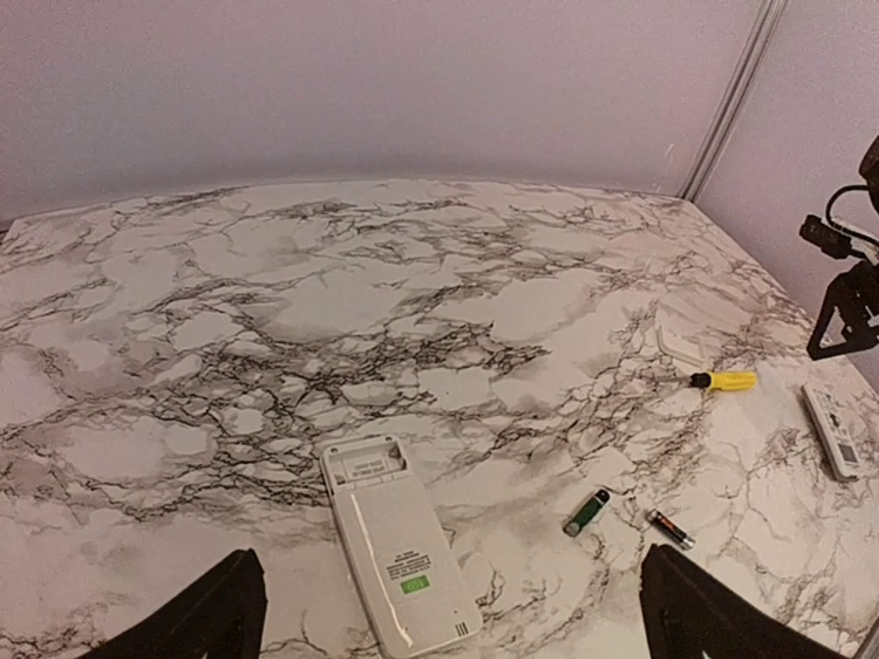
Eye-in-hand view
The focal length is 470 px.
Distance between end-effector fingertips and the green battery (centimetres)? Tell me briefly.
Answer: I'd put it at 22.7 cm.
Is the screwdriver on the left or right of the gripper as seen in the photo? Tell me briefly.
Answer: It's right for the screwdriver.
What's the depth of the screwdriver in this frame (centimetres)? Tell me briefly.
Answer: 40.4 cm from the camera.
